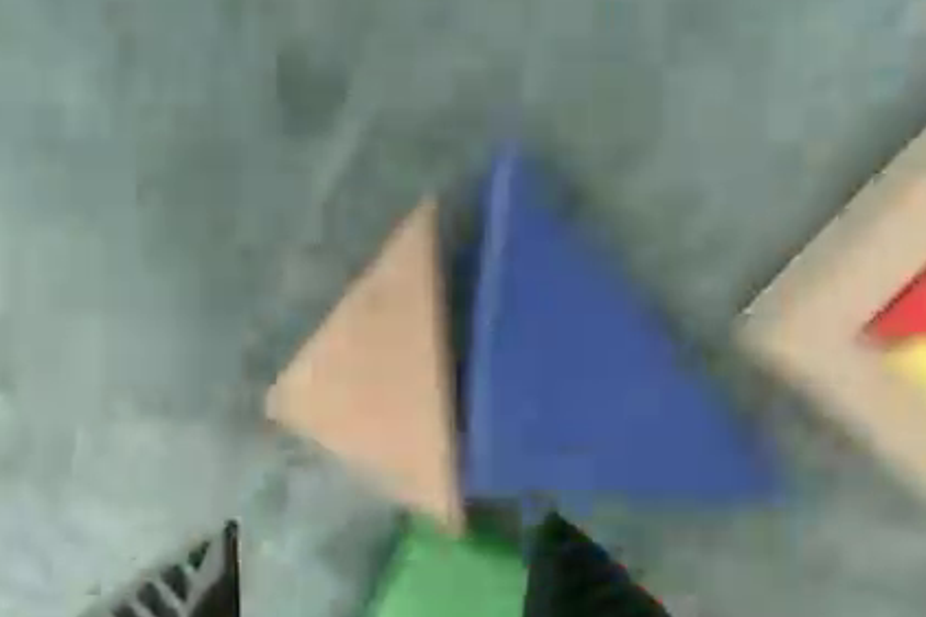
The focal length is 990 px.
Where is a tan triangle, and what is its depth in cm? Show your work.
Position in the image: (378, 367)
Edge pixels: (274, 380), (449, 365)
Size in the image = sqrt((449 - 274)**2 + (380 - 365)**2) = 176 px
Real size ~ 2.3 cm
Distance from the camera = focal length * real size / size in the image = 990 * 2.3 / 176 = 12.9 cm
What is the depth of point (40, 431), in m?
0.148
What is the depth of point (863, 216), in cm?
12.6
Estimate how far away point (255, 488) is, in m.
0.150
